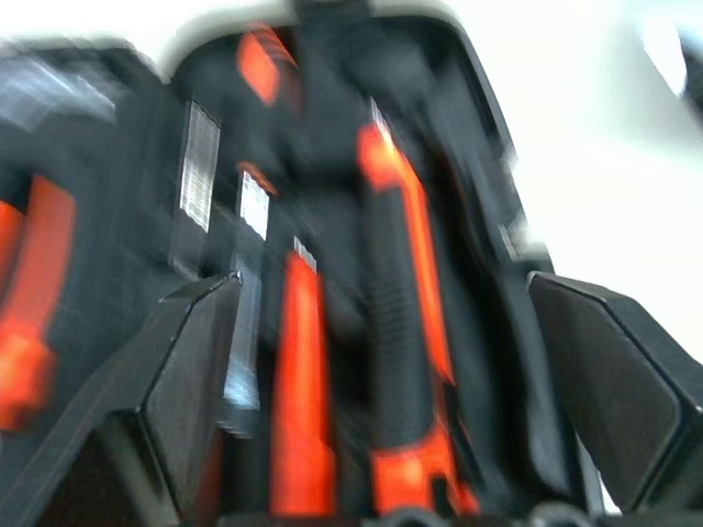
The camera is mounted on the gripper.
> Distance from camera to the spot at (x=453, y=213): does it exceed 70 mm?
yep
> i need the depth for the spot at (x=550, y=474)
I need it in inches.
around 4.2 in
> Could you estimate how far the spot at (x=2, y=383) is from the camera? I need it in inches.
around 4.8 in
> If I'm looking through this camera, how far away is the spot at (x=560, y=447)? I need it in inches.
around 4.3 in
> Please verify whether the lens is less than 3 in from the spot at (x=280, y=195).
nope
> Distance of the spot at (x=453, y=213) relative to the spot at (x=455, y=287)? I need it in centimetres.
around 2.8 cm
